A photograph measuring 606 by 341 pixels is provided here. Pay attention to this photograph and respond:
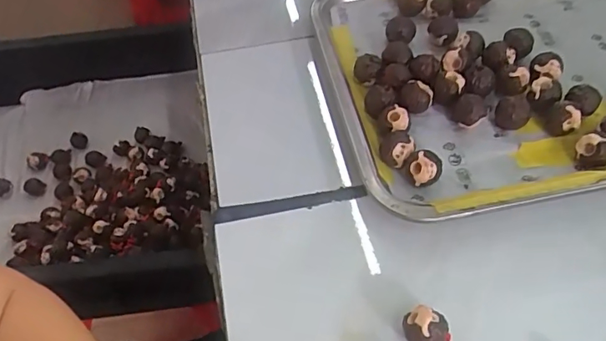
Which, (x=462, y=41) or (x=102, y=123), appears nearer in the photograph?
(x=462, y=41)

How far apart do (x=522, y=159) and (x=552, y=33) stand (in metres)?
0.165

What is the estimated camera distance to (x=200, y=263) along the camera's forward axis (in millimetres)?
533

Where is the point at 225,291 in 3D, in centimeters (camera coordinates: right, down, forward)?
(-5.1, 7.9, 33.8)

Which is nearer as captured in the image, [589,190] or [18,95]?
[589,190]

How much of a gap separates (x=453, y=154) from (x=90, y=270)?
14.93 inches

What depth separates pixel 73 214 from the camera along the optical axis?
0.666 metres

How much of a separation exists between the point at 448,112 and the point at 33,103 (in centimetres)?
68.6

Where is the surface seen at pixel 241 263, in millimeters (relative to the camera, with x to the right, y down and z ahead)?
(-42, 64, 353)

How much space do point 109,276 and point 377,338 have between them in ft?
1.106

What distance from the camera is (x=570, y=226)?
33.6 cm

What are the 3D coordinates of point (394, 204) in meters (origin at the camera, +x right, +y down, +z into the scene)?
(0.061, 0.022, 0.341)

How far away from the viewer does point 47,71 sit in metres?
0.818

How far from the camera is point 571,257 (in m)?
0.326

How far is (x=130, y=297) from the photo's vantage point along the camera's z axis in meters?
0.588

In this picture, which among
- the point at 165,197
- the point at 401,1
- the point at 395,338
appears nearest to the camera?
the point at 395,338

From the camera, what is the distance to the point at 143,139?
782 millimetres

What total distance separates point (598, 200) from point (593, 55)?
0.574ft

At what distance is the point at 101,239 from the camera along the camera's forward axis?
25.39 inches

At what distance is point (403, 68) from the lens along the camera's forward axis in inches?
16.31

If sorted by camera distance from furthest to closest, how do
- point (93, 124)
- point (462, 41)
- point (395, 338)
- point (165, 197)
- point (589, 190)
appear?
point (93, 124)
point (165, 197)
point (462, 41)
point (589, 190)
point (395, 338)

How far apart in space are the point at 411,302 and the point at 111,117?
2.043 ft
